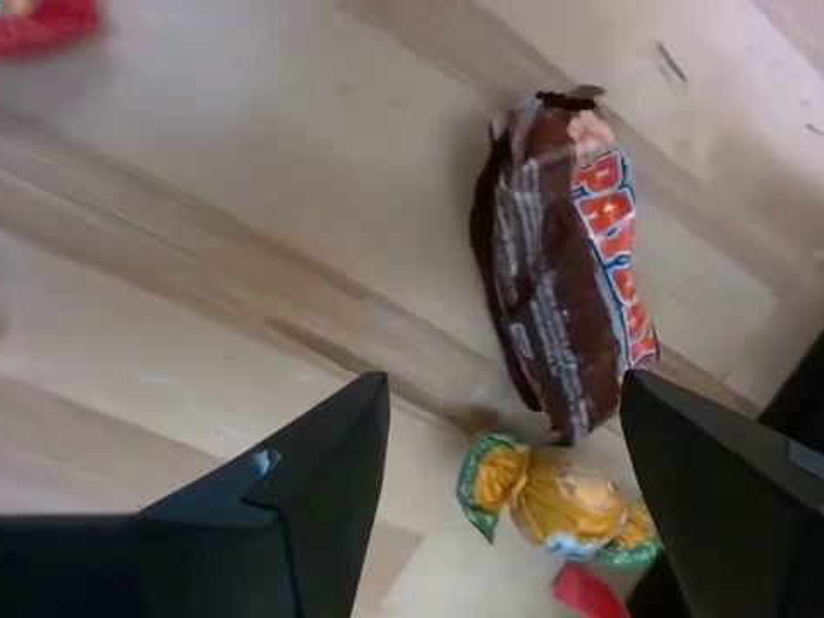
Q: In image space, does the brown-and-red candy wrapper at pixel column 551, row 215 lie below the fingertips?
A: No.
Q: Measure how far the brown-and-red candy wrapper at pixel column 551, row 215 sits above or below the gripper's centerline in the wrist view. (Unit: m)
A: Around 0.029 m up, I think.
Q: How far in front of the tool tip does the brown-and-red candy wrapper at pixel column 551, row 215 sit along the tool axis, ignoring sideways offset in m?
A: Around 0.035 m to go.
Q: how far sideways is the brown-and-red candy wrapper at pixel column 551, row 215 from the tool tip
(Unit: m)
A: I'd say 0.009 m right.
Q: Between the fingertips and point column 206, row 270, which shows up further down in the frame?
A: In the frame, the fingertips appear further down.
